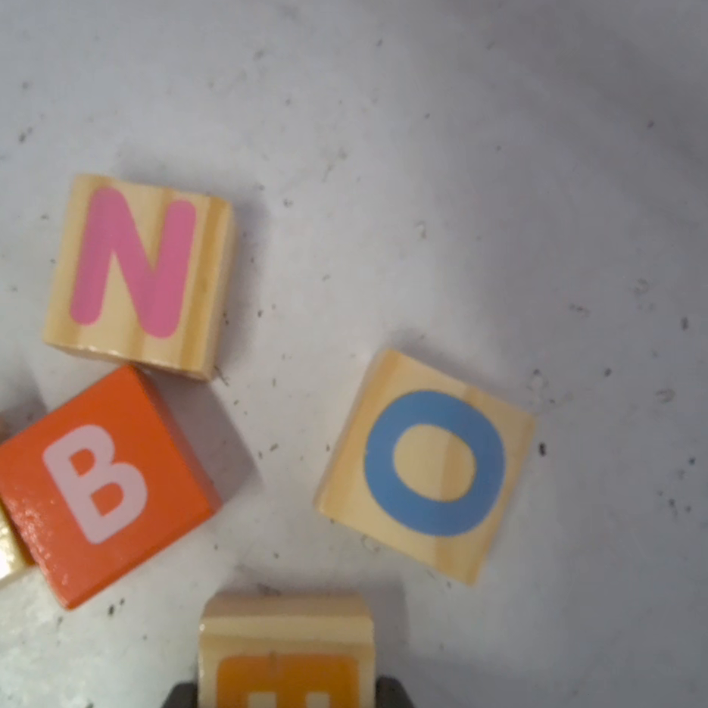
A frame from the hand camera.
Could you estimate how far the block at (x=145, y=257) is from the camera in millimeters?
90 mm.
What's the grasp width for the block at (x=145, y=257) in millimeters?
31 mm.
